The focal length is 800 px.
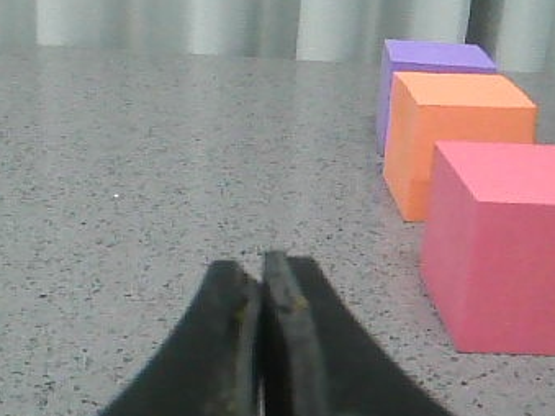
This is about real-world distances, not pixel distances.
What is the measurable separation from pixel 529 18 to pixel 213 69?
0.915 ft

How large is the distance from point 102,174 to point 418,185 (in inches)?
6.62

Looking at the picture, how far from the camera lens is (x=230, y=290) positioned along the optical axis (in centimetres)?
10.8

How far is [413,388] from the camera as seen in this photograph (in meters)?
0.085

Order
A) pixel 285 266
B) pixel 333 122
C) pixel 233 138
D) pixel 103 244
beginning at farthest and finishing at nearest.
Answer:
pixel 333 122
pixel 233 138
pixel 103 244
pixel 285 266

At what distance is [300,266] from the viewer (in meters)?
0.117

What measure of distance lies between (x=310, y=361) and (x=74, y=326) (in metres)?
0.226

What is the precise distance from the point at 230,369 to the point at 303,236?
0.293m

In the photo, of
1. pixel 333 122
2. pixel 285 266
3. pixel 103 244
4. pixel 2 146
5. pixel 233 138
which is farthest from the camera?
pixel 333 122

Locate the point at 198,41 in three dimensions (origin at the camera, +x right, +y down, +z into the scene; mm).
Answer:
(-69, -147, 697)

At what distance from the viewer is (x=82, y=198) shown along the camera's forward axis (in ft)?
1.322

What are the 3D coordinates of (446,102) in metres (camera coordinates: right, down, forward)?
(0.080, -0.050, 0.382)

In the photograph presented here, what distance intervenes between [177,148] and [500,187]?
235 millimetres

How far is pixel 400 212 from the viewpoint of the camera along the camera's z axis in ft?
1.345

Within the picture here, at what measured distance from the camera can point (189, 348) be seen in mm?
94

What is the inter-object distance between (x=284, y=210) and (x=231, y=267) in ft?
0.950

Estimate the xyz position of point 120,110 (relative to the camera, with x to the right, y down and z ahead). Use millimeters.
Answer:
(-106, -65, 535)

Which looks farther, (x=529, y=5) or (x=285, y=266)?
(x=529, y=5)

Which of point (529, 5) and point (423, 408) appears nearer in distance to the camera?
point (423, 408)

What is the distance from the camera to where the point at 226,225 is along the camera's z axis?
1.266ft

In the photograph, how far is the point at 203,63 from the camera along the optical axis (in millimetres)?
667

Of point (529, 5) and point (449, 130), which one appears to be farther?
point (529, 5)

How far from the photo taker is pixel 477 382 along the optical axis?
11.27 inches
